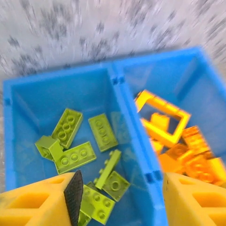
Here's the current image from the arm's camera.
The blue bin at pixel [8, 141] left of the gripper?
yes
Find the distance between the blue bin at pixel [8, 141] and the camera. [m]
0.209
